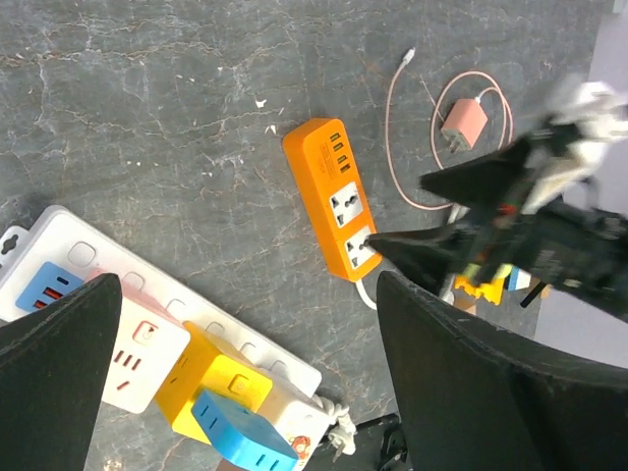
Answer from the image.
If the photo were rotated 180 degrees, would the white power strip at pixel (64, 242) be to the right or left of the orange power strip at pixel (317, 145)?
right
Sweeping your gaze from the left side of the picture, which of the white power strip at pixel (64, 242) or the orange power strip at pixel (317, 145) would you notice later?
the orange power strip
